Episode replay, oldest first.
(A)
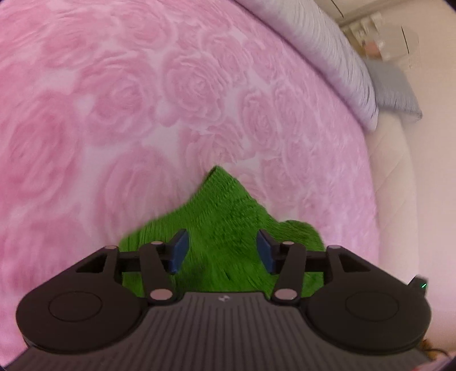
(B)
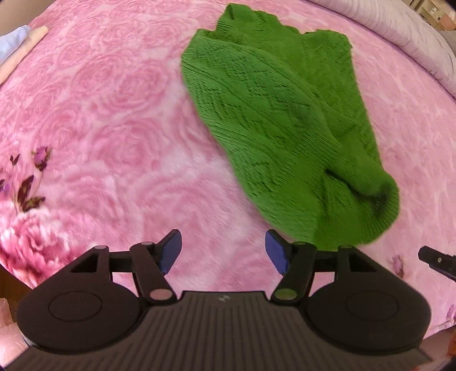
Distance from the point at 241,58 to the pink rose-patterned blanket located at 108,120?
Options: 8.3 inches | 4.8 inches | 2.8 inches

8.3 inches

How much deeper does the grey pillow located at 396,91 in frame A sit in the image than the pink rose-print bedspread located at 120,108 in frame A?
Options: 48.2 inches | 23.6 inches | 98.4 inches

23.6 inches

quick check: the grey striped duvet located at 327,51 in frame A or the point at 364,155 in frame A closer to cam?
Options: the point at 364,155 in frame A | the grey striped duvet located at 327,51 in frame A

the grey striped duvet located at 327,51 in frame A

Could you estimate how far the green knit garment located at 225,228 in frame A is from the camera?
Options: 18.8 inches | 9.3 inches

9.3 inches

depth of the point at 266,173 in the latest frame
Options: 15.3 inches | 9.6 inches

9.6 inches

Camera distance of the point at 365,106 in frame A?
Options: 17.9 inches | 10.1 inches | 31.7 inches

31.7 inches

